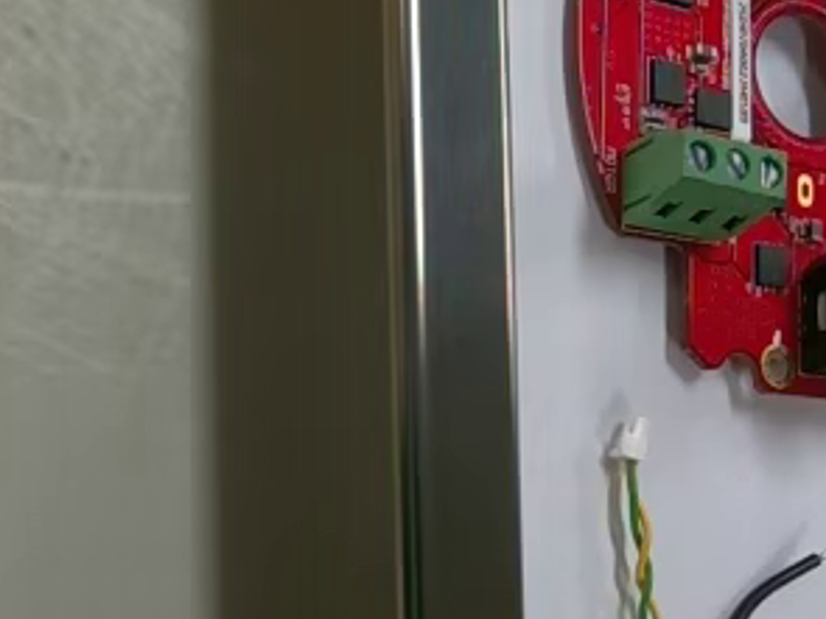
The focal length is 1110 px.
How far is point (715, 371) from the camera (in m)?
0.162
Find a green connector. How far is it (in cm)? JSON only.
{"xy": [673, 180], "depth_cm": 13.7}
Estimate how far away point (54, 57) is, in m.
0.107
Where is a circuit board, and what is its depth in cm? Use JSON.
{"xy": [642, 49], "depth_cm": 14.9}
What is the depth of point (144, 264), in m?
0.112
